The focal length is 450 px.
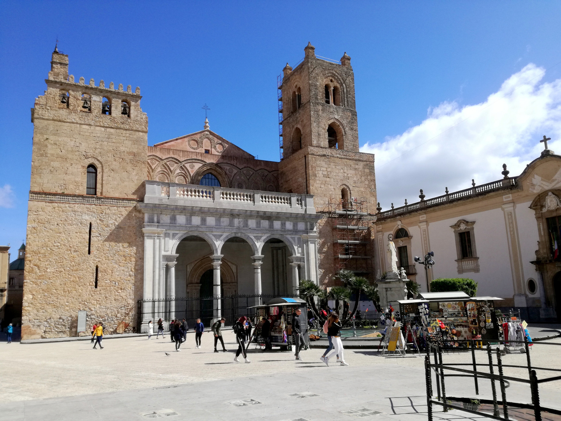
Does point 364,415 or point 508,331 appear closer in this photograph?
point 364,415

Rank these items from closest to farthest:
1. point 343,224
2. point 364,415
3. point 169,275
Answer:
point 364,415
point 169,275
point 343,224

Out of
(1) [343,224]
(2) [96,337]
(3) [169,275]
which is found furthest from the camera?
(1) [343,224]

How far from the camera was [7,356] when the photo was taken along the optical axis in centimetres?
1584

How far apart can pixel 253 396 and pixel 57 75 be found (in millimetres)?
23177

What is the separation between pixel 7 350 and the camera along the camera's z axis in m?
18.1

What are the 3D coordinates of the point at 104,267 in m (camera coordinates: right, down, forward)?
(-9.02, 2.91, 23.30)

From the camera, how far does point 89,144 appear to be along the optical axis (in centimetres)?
2478

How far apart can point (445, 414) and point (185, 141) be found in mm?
27000

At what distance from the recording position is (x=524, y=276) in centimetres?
2294

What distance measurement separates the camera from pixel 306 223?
94.7ft

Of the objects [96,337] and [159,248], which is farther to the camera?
[159,248]

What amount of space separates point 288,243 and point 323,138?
8191 millimetres

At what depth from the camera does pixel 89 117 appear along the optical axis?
82.2 feet

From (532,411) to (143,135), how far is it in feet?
78.7

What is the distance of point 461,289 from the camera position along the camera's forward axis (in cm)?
2284

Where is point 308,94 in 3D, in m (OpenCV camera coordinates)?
(2.00, -8.20, 32.09)

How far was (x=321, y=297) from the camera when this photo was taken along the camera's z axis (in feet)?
74.4

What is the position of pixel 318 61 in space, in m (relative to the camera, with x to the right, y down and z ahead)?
(2.75, -10.83, 32.88)

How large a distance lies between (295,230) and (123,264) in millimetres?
10446

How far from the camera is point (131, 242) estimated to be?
24.2 meters

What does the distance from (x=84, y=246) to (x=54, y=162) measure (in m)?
4.71

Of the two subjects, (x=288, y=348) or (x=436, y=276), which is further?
(x=436, y=276)
